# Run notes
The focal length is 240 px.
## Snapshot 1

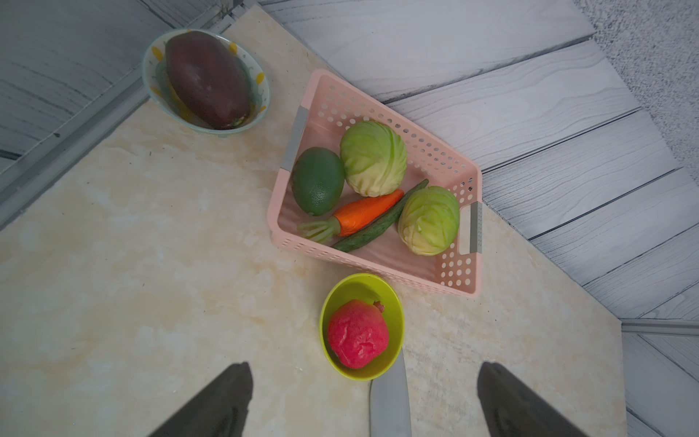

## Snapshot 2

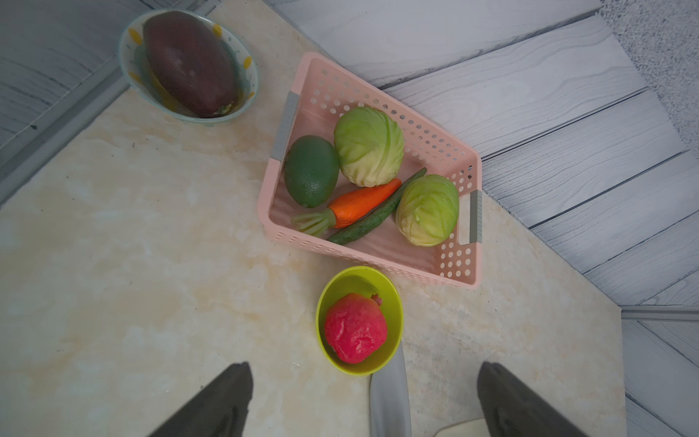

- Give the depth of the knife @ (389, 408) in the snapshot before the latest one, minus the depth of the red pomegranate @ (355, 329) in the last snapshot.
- 2.8 inches.
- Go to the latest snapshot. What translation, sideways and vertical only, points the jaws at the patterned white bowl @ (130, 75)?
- Left by 8.1 inches and up by 4.1 inches.
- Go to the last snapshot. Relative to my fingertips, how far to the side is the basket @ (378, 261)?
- Right by 1.0 inches.
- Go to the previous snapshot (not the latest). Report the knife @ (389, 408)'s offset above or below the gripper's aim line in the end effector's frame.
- Down by 10.1 inches.
